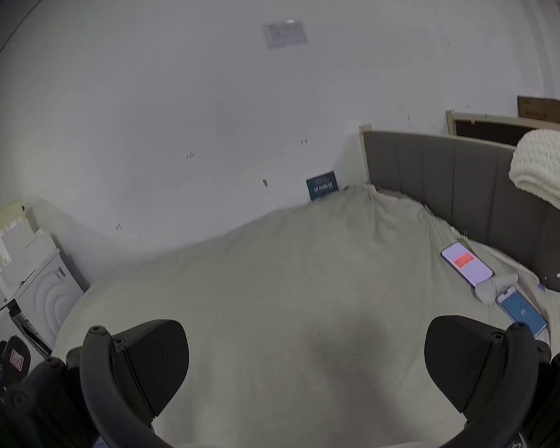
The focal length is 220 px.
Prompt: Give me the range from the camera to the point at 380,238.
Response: ~0.682 m.

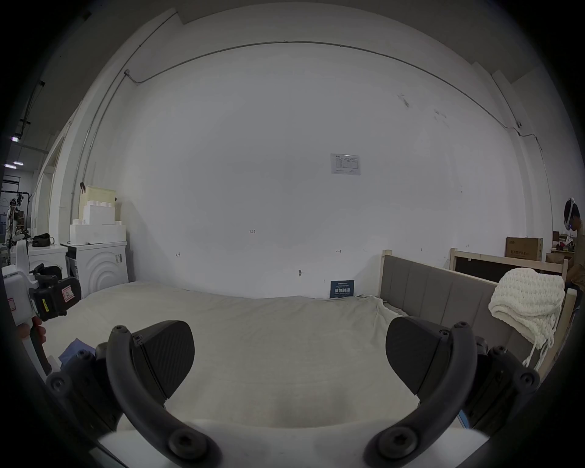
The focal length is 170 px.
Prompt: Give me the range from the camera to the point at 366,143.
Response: ~1.180 m.

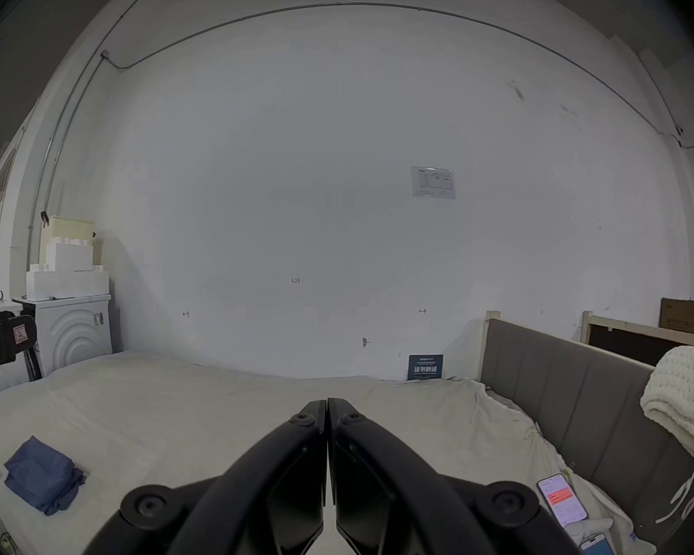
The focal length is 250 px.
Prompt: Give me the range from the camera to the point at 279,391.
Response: ~0.933 m.

